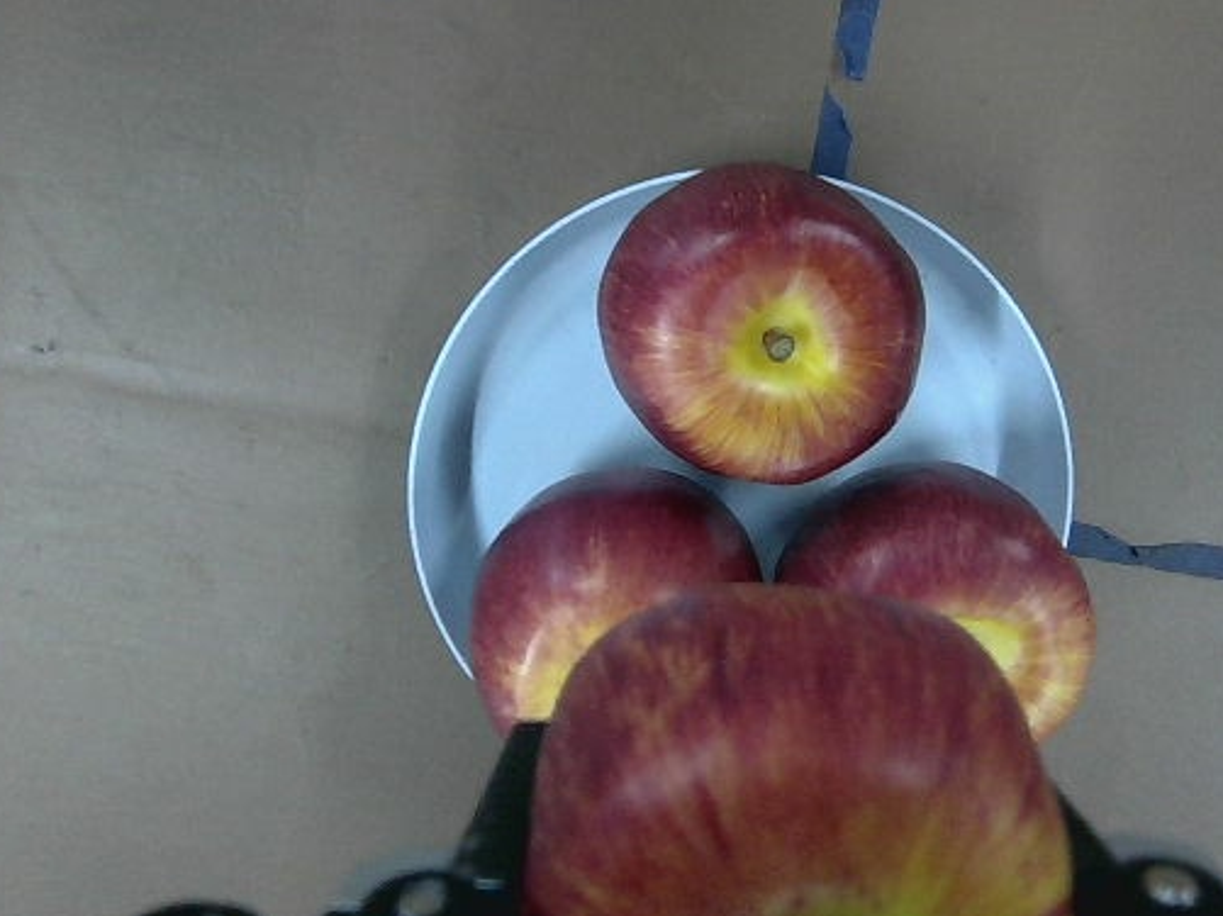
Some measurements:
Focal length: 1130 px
width of the apple located at (761,308) (centimetres): 7.5
more distant of the apple located at (761,308) / the plate: plate
